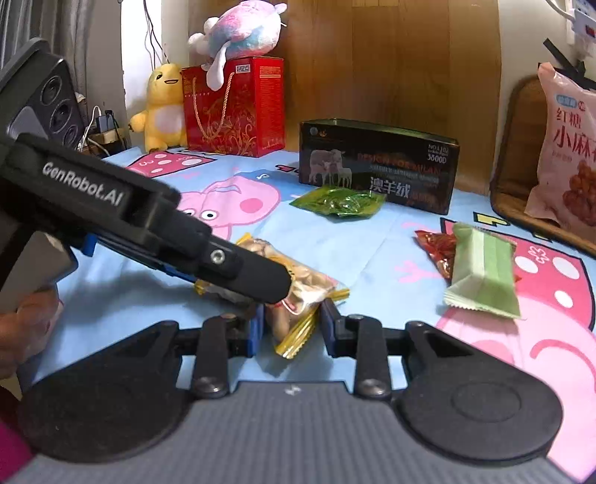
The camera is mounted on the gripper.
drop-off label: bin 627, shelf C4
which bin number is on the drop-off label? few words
Bin 627
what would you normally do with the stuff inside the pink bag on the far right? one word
Eat
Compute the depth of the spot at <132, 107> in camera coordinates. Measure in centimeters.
roughly 66.8 cm
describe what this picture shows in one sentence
A black gripper is closing around a gold-and-clear wrapped snack on a blue cartoon-pig tablecloth, with other snacks, a black box, a red bag and plush toys around it.
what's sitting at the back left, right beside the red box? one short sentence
It's a yellow plush toy.
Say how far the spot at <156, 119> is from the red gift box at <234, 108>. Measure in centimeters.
roughly 21.1 cm
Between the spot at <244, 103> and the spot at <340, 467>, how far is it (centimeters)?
roughly 52.4 cm
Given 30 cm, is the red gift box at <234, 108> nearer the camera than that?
no
